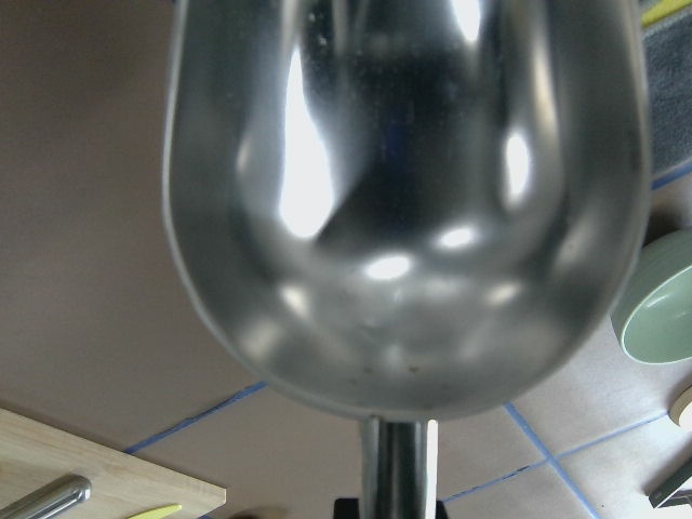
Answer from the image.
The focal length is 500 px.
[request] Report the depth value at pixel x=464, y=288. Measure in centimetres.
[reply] 9.0 cm
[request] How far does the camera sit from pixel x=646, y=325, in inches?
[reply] 16.8 in
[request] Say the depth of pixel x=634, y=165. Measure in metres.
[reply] 0.117 m
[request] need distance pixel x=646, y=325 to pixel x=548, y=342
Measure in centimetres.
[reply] 39.7 cm
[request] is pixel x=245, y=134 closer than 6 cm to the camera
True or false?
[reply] False
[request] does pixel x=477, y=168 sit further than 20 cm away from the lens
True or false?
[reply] False
